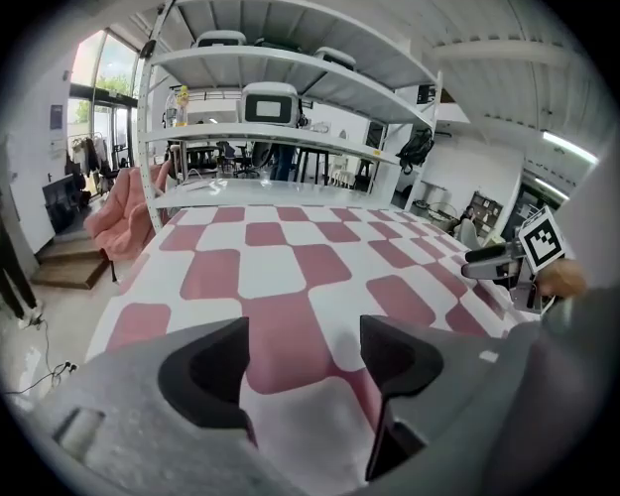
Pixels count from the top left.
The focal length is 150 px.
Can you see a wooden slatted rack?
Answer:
No.
Pixel (380, 200): less than 100 inches from camera?
Answer:
Yes.
Is there a white shelf rack in this image?
Answer:
Yes.
